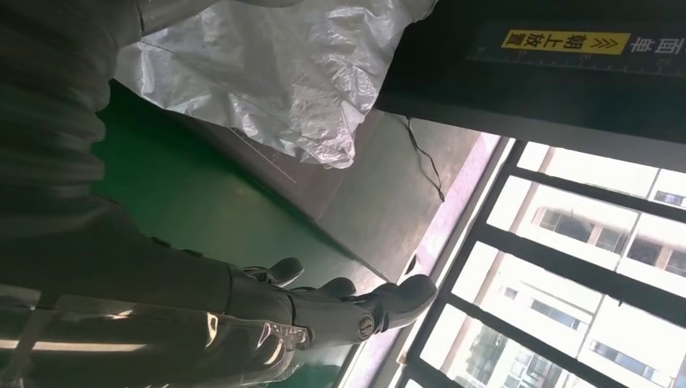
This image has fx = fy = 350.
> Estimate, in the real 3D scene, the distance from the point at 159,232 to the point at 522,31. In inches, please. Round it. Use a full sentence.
Between the point at 159,232 and the point at 522,31, the distance is 14 inches.
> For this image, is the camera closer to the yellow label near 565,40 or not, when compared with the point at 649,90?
no
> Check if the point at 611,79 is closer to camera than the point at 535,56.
yes
